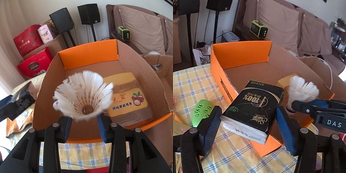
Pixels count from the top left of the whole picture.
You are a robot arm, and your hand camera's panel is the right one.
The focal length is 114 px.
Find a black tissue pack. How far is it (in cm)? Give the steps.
Position in the image: (255, 107)
Edges: (232, 101), (275, 117)
Span in pixels = √((275 - 232)² + (117 - 101)²) = 46 px
True span ≈ 4.7 cm
Distance from the camera = focal length × true span / span in pixels = 114 × 4.7 / 46 = 11.6 cm
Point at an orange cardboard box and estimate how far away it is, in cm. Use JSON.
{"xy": [220, 71], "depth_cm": 24.5}
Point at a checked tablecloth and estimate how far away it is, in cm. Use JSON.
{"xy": [231, 168], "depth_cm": 16.2}
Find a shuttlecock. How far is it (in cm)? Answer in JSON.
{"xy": [303, 89], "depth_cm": 21.0}
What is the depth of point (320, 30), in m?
1.293
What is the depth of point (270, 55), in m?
0.447
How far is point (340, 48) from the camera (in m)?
1.760
